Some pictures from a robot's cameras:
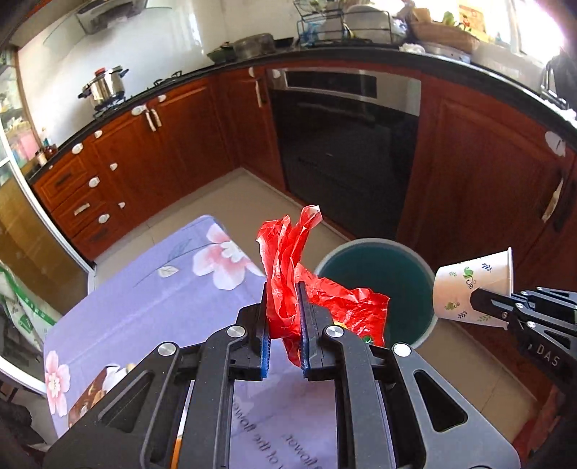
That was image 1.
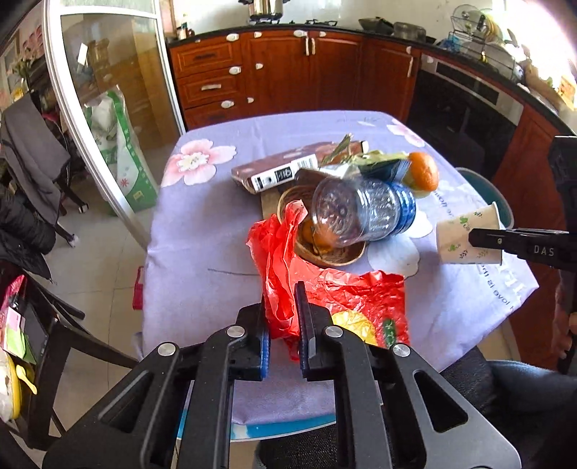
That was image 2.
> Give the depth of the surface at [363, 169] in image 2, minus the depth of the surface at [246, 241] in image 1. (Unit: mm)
-860 mm
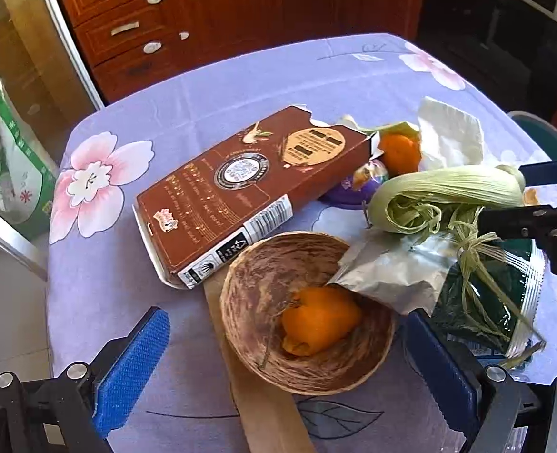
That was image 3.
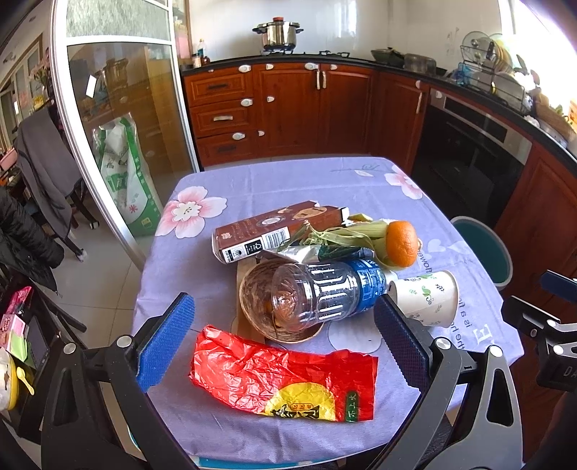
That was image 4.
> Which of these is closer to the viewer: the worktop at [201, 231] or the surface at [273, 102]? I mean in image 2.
the worktop at [201, 231]
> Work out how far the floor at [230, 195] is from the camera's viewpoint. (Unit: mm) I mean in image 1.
about 1360 mm
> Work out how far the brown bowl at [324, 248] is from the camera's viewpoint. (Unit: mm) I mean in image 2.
about 230 mm
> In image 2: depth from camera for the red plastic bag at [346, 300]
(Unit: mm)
about 152 mm
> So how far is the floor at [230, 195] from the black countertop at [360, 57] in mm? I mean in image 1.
about 1120 mm
